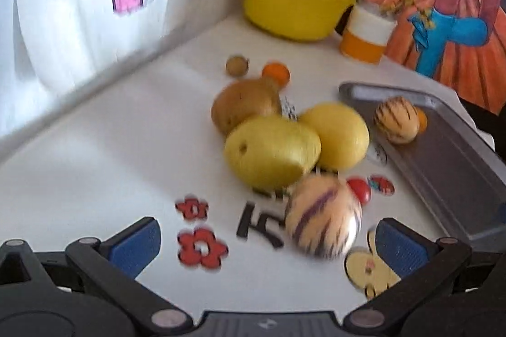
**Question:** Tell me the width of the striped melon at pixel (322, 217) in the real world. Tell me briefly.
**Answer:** Width-wise, the striped melon at pixel (322, 217) comes in at 4.7 centimetres.

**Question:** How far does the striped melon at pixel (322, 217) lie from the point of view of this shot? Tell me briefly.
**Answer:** The striped melon at pixel (322, 217) appears at a camera distance of 18.8 centimetres.

